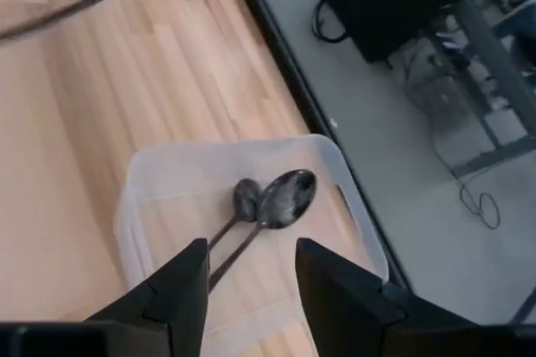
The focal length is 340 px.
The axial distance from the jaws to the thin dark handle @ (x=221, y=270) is 16.2 centimetres.
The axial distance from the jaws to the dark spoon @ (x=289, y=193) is 20.4 centimetres.
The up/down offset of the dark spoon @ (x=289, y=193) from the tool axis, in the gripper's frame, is 5.9 centimetres down.
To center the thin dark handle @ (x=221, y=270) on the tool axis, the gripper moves 1.4 centimetres to the left and 11.6 centimetres down.
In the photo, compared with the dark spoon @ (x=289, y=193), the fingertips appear lower.
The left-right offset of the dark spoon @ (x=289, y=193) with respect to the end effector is 5.0 centimetres to the right.
